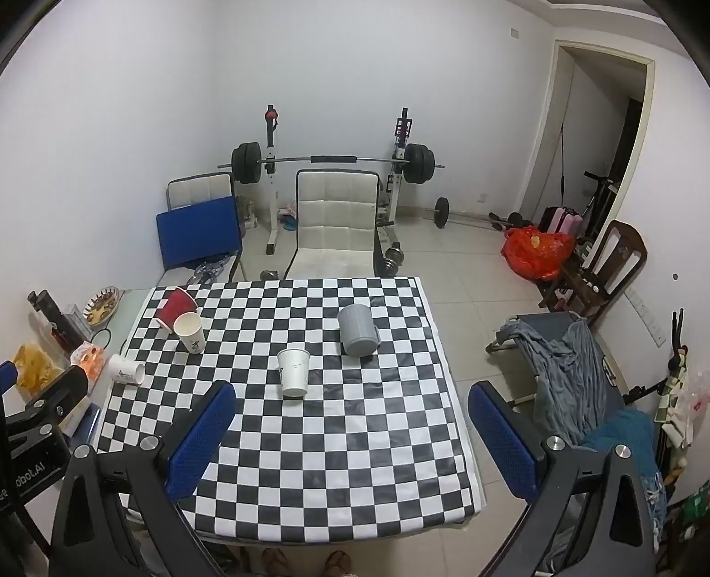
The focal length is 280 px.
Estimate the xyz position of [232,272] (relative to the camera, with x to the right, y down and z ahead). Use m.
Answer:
(-0.645, -0.089, 1.381)

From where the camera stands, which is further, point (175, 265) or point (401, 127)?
point (401, 127)

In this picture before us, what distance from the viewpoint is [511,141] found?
224.3 cm

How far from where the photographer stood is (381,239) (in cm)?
237.7

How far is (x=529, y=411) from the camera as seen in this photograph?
1.279 meters

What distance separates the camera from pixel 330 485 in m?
0.452

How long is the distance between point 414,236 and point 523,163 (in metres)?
1.549

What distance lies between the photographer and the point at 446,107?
2.021m

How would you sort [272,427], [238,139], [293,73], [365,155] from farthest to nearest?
[365,155] > [238,139] > [293,73] > [272,427]

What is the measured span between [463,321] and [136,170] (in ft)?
6.974

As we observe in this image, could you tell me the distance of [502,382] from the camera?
1454mm

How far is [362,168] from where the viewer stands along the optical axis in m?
2.323

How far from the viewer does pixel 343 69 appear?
1731 mm

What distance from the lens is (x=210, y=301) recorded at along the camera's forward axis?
0.785m

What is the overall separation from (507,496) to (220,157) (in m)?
3.097

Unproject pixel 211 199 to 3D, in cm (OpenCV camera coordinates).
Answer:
(-80.0, -51.0, 137.2)

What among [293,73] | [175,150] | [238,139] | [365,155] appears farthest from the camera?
[365,155]

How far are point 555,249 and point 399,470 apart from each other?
7.525ft

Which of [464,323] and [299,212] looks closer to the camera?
[299,212]

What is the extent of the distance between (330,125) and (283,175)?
23.33 inches

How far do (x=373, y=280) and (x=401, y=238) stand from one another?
65.67 inches

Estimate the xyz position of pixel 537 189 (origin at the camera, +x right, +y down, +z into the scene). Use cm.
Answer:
(207.7, -114.8, 256.8)

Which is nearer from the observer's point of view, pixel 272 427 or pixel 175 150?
pixel 272 427
